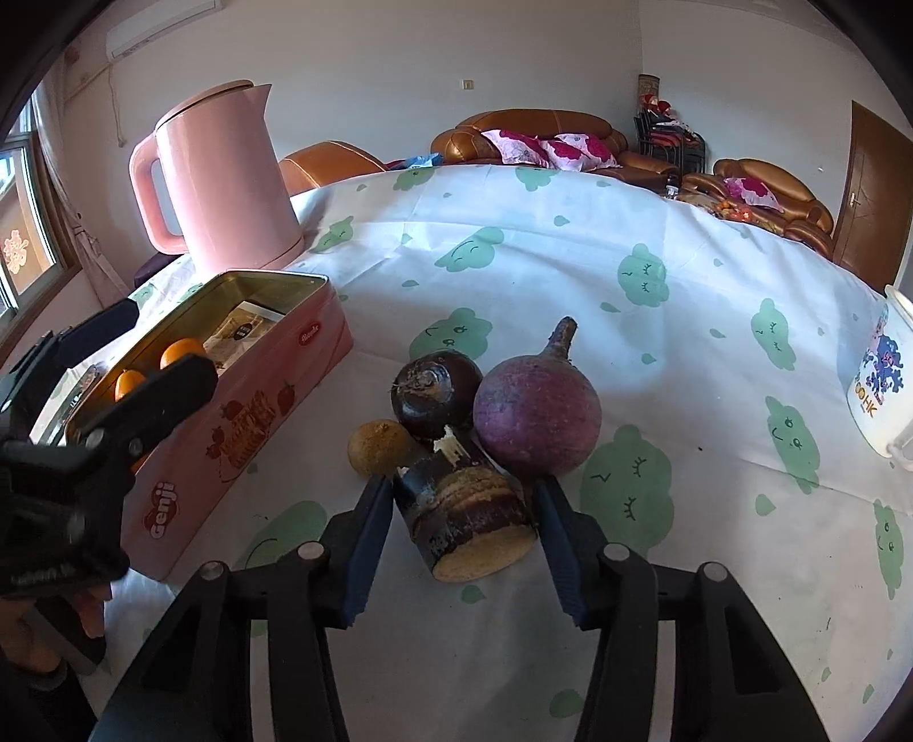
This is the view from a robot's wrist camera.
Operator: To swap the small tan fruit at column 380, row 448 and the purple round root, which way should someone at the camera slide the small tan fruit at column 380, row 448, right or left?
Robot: Right.
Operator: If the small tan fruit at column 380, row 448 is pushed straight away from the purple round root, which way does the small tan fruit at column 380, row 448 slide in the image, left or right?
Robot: Left.
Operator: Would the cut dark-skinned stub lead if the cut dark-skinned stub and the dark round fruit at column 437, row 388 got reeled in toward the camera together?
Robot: Yes.
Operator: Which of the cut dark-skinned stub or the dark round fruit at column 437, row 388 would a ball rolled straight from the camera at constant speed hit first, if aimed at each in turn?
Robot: The cut dark-skinned stub.
